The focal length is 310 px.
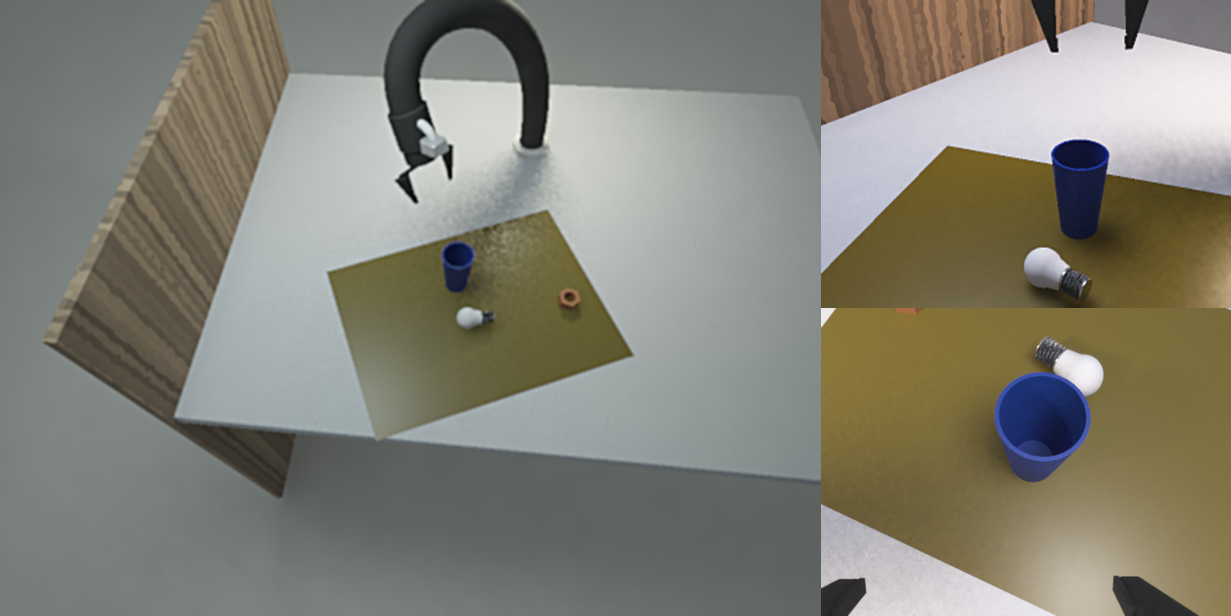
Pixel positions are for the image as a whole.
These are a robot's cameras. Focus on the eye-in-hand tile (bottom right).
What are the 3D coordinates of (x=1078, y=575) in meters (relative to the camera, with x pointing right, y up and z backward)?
(0.048, -0.103, -0.287)

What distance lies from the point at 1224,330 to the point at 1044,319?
0.212m

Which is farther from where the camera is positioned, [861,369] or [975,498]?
[861,369]

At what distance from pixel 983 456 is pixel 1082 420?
0.413 ft

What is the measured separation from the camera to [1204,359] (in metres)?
0.356

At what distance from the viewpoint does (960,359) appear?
1.126 feet

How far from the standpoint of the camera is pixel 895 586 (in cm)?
27.8

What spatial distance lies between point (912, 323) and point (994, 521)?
24.1 centimetres

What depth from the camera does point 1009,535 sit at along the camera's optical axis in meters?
0.294

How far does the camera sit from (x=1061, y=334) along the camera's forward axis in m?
0.358

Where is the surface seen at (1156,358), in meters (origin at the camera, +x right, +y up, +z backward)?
(0.148, 0.117, -0.354)

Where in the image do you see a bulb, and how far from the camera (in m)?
(1071, 365), 0.305 m

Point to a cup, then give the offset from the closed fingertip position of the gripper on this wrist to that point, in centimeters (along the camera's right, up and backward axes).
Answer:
(1041, 423), offset (2.5, 7.5, -17.9)

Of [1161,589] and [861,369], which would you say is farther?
[861,369]

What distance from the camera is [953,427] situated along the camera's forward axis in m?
0.321

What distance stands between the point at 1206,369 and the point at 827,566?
0.434 metres

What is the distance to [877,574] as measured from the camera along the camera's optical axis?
0.918 feet

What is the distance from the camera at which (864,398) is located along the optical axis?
32.6 cm

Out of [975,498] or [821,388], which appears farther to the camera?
[821,388]
